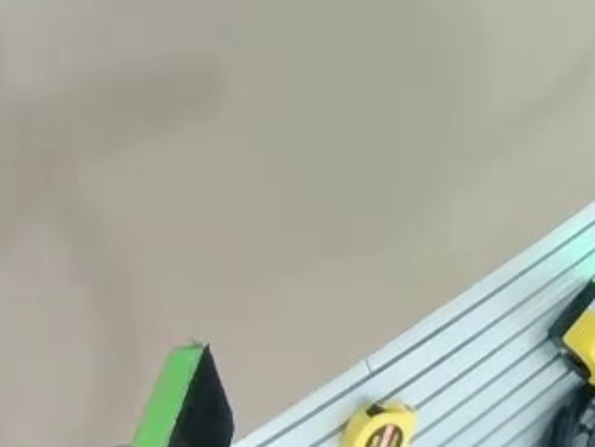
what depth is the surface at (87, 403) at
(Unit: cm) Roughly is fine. 36 cm
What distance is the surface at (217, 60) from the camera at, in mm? 341 mm
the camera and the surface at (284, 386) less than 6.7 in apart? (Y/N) N
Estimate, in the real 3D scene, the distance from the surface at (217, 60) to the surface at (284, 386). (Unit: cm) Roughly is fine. 18 cm
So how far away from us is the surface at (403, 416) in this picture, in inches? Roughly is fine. 25 in
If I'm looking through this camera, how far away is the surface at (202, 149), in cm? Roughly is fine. 35 cm
